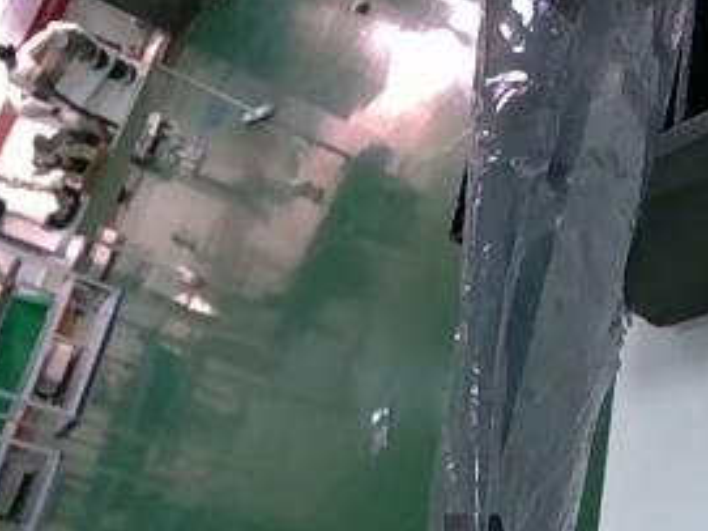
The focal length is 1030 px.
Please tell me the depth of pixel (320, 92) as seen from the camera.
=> 4.47 meters
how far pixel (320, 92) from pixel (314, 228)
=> 0.86 meters
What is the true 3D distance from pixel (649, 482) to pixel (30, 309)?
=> 6.02 meters
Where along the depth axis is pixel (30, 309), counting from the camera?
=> 6.27 meters
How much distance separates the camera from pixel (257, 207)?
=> 4.67 meters
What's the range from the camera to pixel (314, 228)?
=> 3.86 meters
